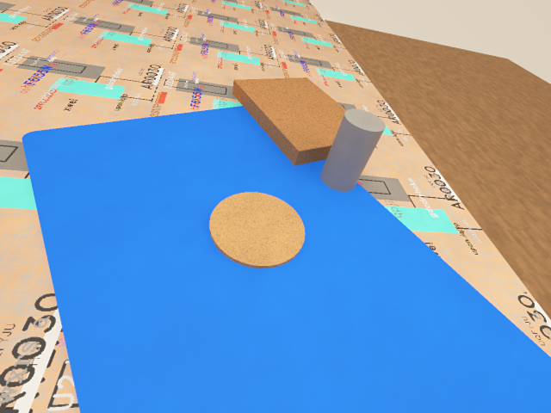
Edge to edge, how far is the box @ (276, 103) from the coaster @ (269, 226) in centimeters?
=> Approx. 6.8 centimetres
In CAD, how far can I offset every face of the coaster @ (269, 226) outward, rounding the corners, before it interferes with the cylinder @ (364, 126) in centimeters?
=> Approx. 6.6 centimetres
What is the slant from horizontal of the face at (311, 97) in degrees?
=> Approx. 0°
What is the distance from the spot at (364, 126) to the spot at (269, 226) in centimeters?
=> Approx. 13.7 centimetres
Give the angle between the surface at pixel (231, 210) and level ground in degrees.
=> Approx. 0°
